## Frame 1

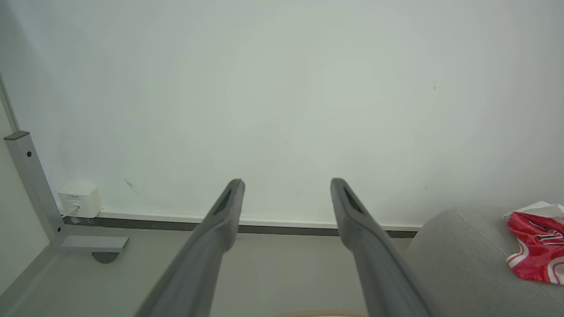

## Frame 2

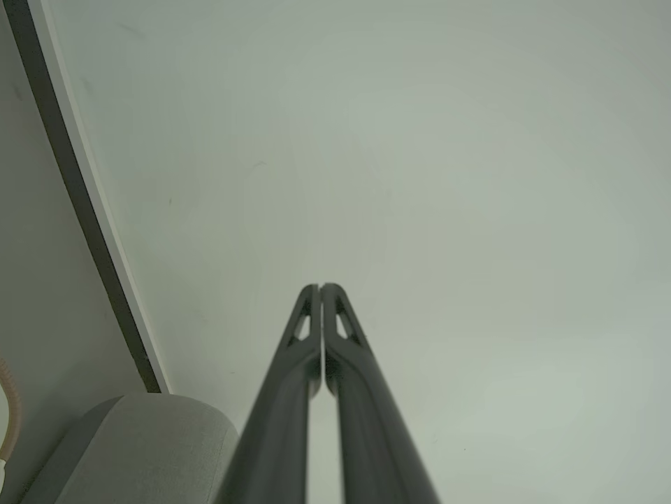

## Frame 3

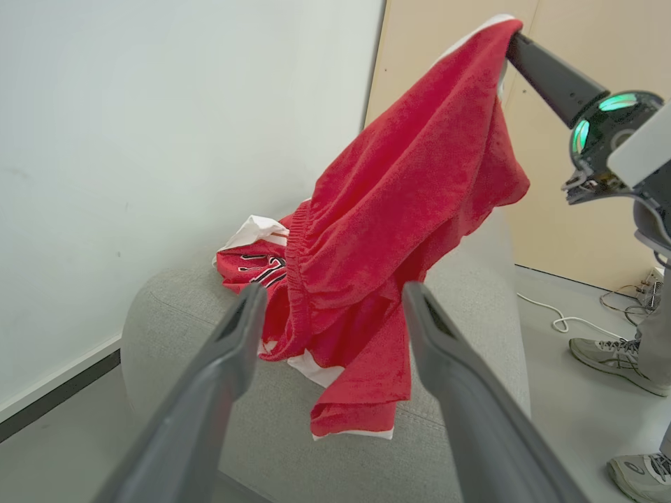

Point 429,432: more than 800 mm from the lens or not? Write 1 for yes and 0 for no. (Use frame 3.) 0
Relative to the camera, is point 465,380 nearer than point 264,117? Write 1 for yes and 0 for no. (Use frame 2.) 0
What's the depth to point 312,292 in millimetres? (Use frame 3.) 263 mm.
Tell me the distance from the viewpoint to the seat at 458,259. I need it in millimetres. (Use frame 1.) 494 mm.
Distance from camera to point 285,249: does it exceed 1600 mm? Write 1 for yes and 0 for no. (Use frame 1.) 0
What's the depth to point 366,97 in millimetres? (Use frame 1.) 616 mm.
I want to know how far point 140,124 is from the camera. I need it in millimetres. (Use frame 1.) 577 mm.
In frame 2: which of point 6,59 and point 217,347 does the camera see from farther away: Point 217,347.
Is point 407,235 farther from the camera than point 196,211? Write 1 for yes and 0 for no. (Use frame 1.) 1
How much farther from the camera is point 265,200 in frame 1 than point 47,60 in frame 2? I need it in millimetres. 241 mm.
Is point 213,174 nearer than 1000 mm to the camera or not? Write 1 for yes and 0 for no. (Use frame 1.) 1
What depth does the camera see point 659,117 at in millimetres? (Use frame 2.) 577 mm.
